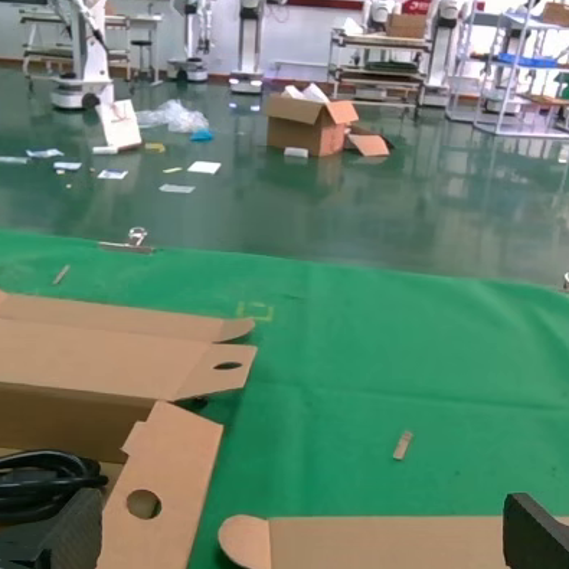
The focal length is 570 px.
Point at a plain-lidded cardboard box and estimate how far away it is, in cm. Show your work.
Location: (306, 124)
Opposite edges: (268, 123), (344, 130)
Span in the image = sqrt((344 - 268)^2 + (130 - 123)^2) = 76 px
Actual span ≈ 53.0 cm
Distance = focal length * actual span / span in the image = 570 * 53.0 / 76 = 397.5 cm
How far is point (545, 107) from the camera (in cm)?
472.0
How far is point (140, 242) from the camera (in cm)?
77.4
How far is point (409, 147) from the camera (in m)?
4.116
